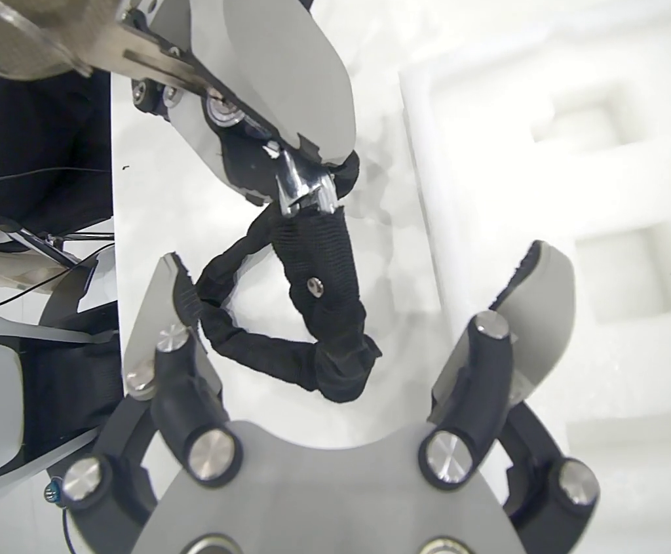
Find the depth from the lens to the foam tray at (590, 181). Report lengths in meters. 0.166 meters
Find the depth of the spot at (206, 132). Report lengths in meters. 0.094 meters
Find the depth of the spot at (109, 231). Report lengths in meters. 0.720 meters
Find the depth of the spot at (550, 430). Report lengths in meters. 0.168 meters
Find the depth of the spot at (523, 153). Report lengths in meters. 0.176 meters
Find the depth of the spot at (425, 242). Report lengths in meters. 0.230 meters
